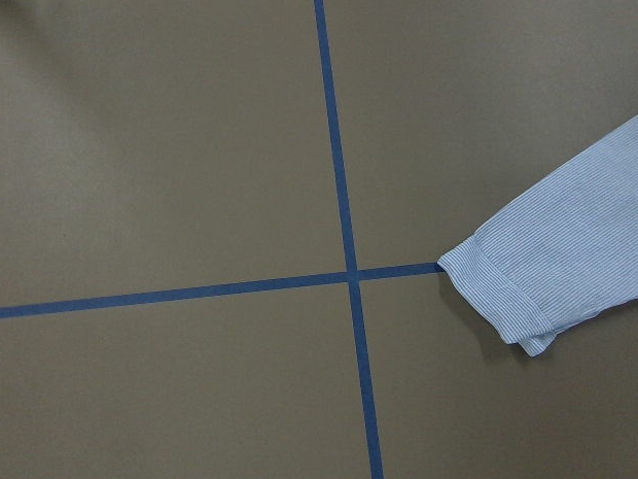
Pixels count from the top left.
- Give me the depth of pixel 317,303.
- around 16.9 in
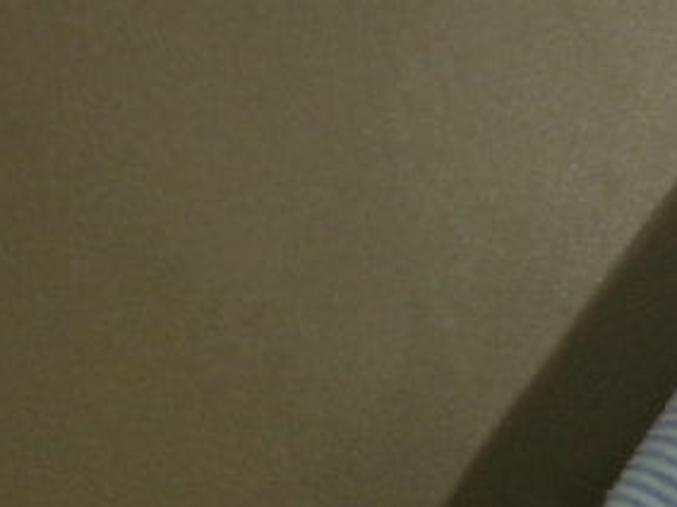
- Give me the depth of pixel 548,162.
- around 6.4 in
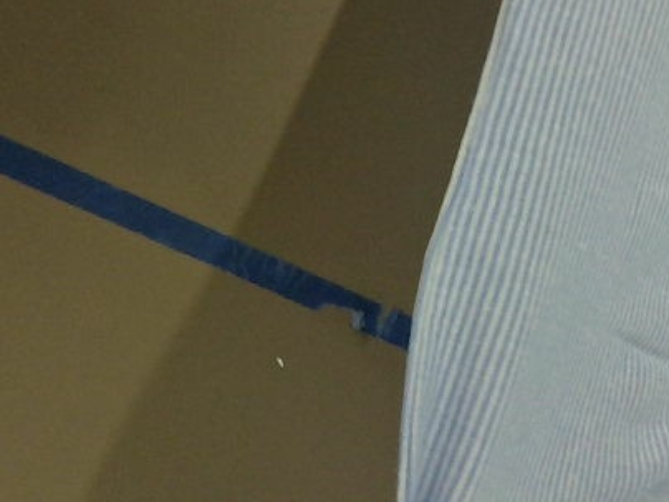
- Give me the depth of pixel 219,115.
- around 8.7 in
